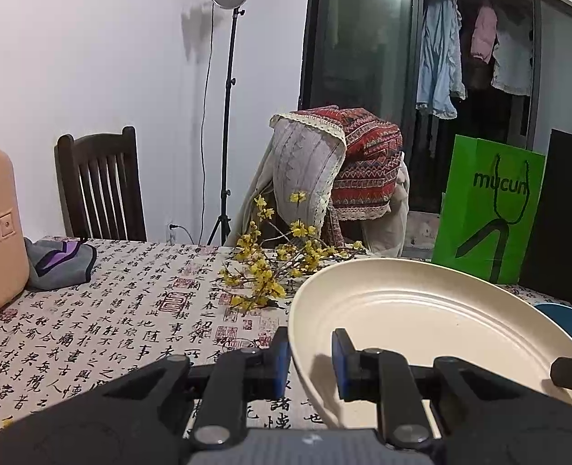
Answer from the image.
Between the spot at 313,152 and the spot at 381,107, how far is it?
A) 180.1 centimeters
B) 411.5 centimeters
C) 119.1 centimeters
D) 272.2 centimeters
C) 119.1 centimeters
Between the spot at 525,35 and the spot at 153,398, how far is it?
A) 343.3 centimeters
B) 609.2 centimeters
A) 343.3 centimeters
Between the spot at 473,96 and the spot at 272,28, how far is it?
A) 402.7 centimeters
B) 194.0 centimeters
B) 194.0 centimeters
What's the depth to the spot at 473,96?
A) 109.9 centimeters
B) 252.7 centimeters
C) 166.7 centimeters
B) 252.7 centimeters
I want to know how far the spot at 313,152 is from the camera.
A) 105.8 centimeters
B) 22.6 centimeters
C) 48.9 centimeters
A) 105.8 centimeters
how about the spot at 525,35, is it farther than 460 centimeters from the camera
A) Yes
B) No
B) No
